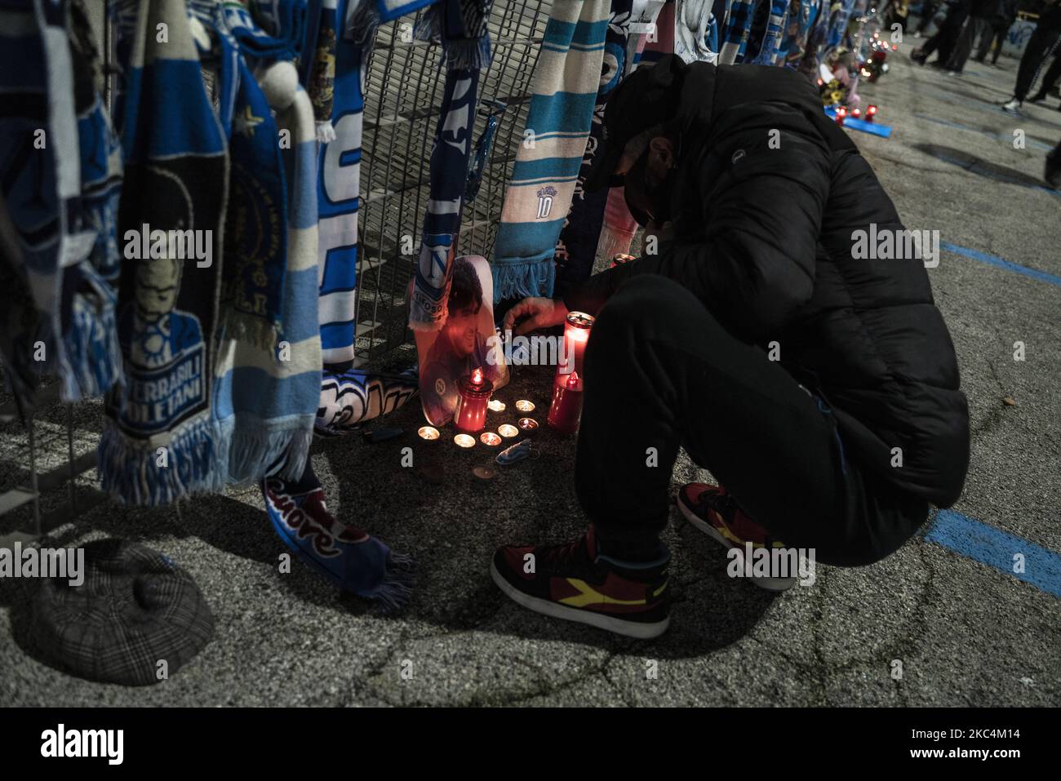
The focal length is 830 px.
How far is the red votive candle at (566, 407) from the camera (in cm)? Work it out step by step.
Opposite edges: (573, 371), (560, 434)
Actual size ~ 22.3 cm
Size in pixels = sqrt((573 - 560)**2 + (434 - 371)**2) = 64 px
Depth = focal length * actual size / size in pixels = 830 * 22.3 / 64 = 289.2 cm
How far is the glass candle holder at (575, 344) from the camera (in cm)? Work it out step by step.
Opposite edges: (577, 311), (562, 376)
Actual size ~ 22.0 cm
Size in pixels = sqrt((577 - 562)**2 + (376 - 311)**2) = 67 px
Depth = focal length * actual size / size in pixels = 830 * 22.0 / 67 = 272.5 cm
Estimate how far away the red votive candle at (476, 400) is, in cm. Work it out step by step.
Opposite edges: (481, 367), (464, 432)
Actual size ~ 22.0 cm
Size in pixels = sqrt((481 - 464)**2 + (432 - 367)**2) = 67 px
Depth = focal length * actual size / size in pixels = 830 * 22.0 / 67 = 272.5 cm
